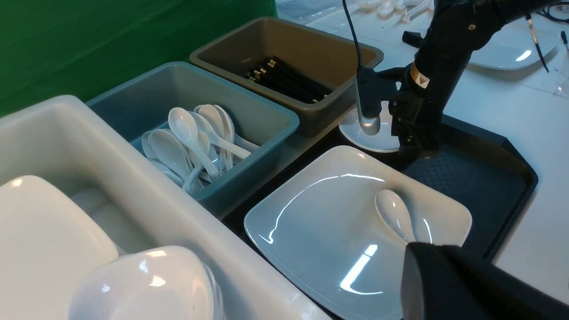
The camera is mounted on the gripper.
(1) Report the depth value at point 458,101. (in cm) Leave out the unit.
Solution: 74.6
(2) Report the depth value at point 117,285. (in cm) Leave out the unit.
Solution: 36.2
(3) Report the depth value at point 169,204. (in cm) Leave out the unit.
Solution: 41.1
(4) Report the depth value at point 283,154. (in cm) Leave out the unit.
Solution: 65.4
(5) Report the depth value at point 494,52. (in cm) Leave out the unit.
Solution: 85.9
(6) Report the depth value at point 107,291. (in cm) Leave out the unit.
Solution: 35.8
